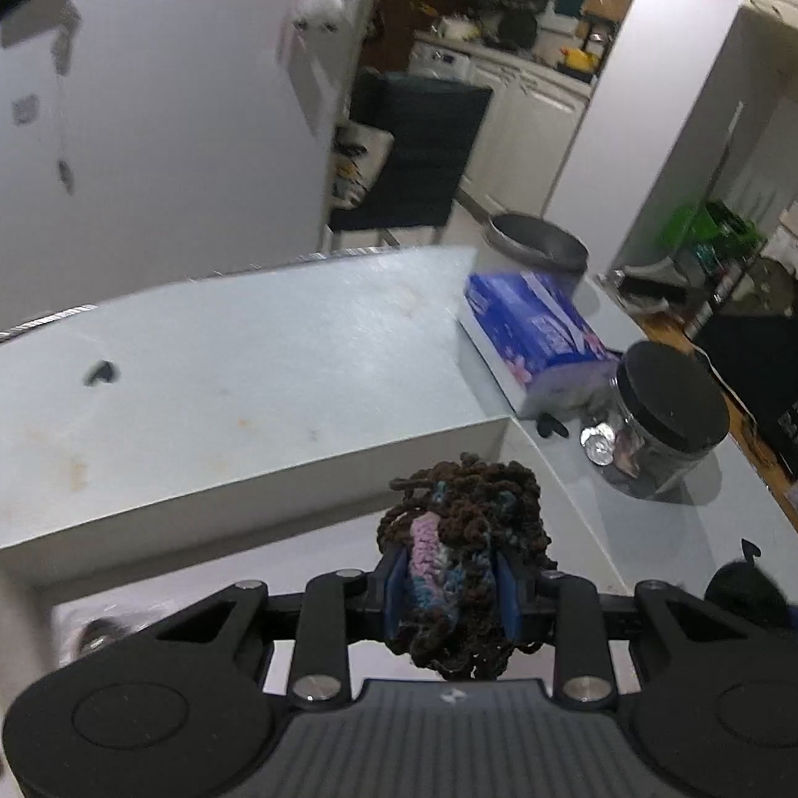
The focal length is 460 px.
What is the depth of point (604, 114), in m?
1.299
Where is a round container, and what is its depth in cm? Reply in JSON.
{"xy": [669, 417], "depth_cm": 28.2}
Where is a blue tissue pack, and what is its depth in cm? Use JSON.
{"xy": [546, 358], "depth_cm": 31.4}
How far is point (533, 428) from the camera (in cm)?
34.9
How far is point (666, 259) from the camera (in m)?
1.409
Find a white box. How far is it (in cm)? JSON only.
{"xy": [284, 527], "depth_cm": 24.7}
